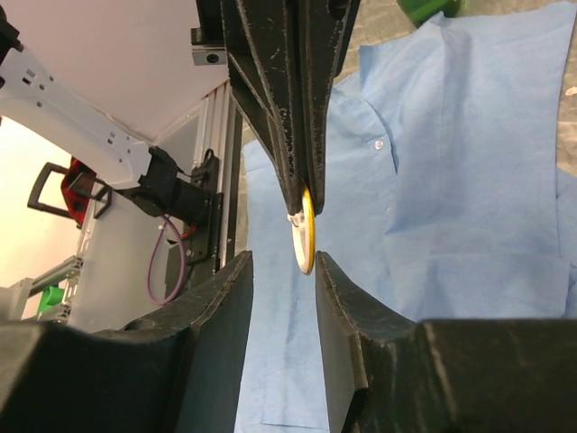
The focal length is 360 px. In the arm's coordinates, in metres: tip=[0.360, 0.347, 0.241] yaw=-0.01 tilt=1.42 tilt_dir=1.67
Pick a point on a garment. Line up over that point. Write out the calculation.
Garment: pixel (437, 220)
Going straight down, the gripper lands at: (299, 266)
Offset right in the image ≈ 0.019 m
Offset up in the image ≈ 0.101 m
Image right, in the arm's axes = (cos(yaw), sin(yaw)) = (cos(-0.01), sin(-0.01)) = (1.000, -0.010)
Image up, in the arm's axes = (-sin(yaw), cos(yaw)) = (0.010, 1.000)
Move = offset right × image right + offset up × image up = 0.019 × (1.000, -0.010) + 0.101 × (0.010, 1.000) = (0.020, 0.101) m
Target = tip + move = (0.360, 0.347) + (0.020, 0.101) = (0.380, 0.448) m
Distance to move = √(0.020² + 0.101²) = 0.103 m
Lined up before moving (within 0.02 m)? 0.103 ≥ 0.02, so no
